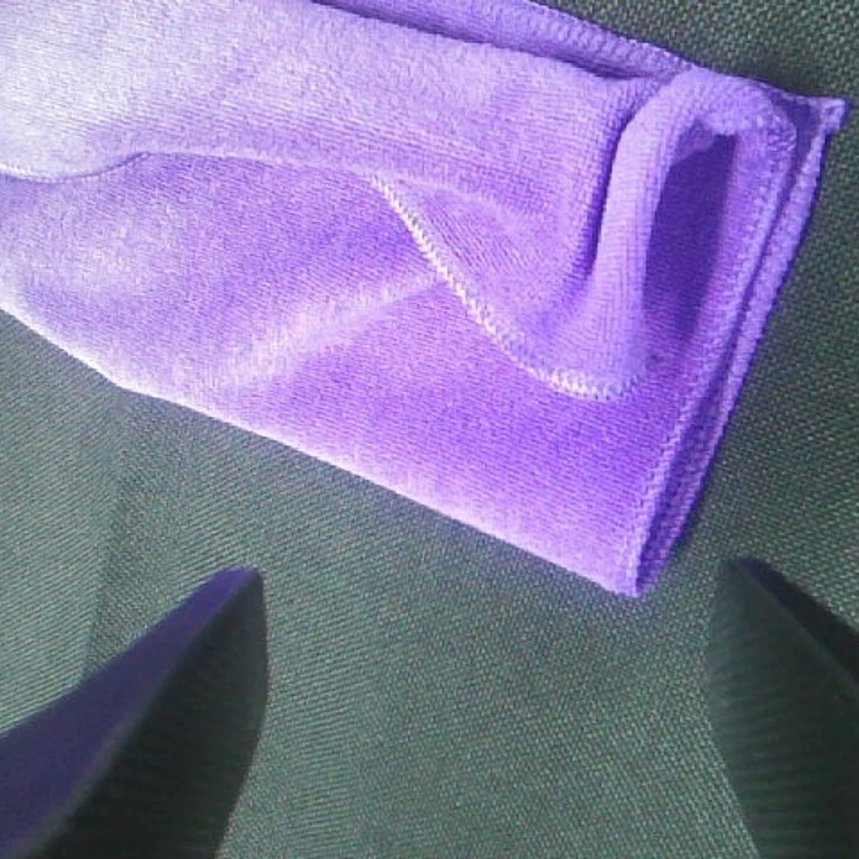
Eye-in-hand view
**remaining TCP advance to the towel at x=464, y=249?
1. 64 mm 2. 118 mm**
2

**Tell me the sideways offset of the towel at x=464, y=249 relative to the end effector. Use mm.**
left by 2 mm

